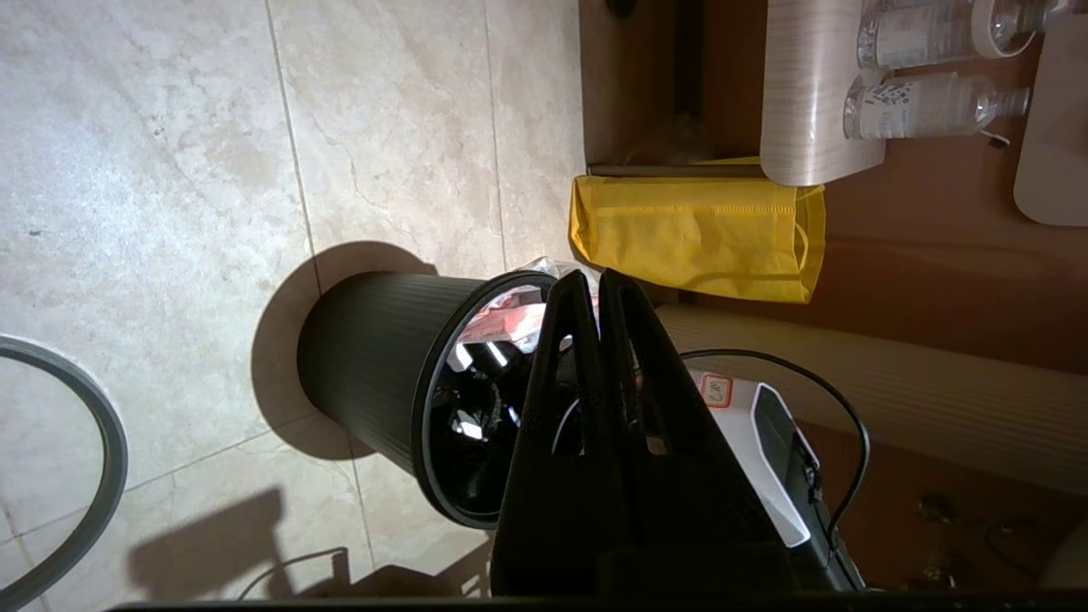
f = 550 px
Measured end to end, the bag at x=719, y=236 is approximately 436 millimetres.
